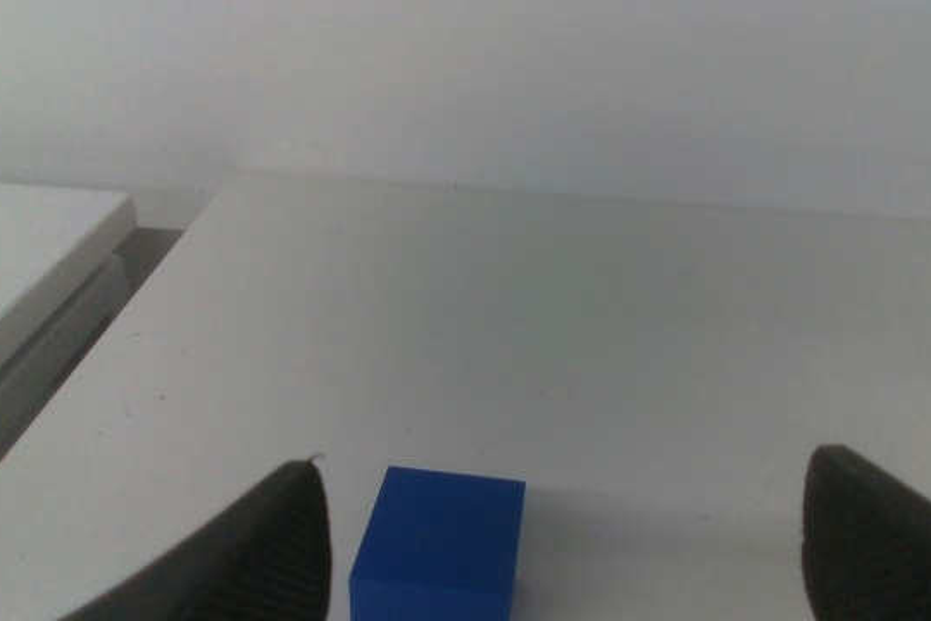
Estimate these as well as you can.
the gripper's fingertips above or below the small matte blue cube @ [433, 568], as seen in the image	above
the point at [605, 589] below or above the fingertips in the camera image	below
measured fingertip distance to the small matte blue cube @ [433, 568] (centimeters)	14.7
